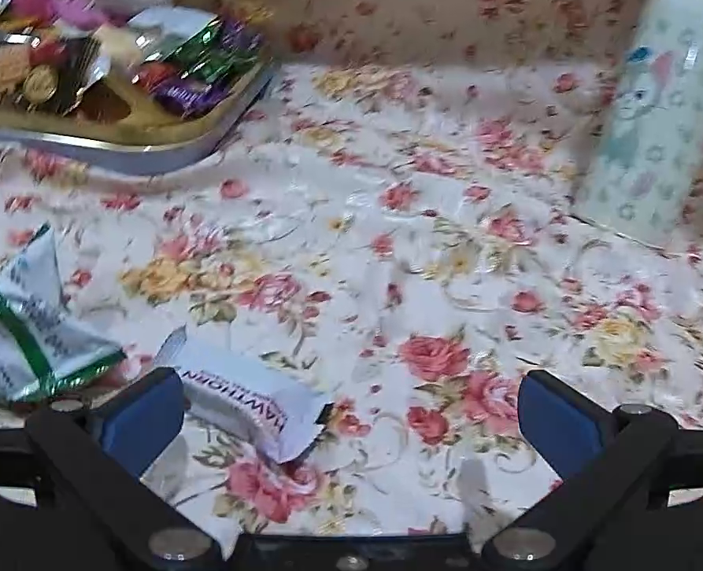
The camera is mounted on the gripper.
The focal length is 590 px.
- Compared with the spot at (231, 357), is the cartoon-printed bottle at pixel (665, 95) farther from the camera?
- Yep.
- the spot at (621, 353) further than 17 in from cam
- Nope.
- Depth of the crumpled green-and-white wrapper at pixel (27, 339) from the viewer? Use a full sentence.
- The estimated depth of the crumpled green-and-white wrapper at pixel (27, 339) from the camera is 176 mm.
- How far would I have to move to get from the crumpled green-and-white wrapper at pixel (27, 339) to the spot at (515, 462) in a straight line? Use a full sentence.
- The spot at (515, 462) lies at a distance from the crumpled green-and-white wrapper at pixel (27, 339) of about 172 mm.
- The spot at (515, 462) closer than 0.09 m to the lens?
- Nope.
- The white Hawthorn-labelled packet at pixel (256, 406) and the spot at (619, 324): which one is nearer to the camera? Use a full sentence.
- Out of the white Hawthorn-labelled packet at pixel (256, 406) and the spot at (619, 324), closest to the camera is the white Hawthorn-labelled packet at pixel (256, 406).
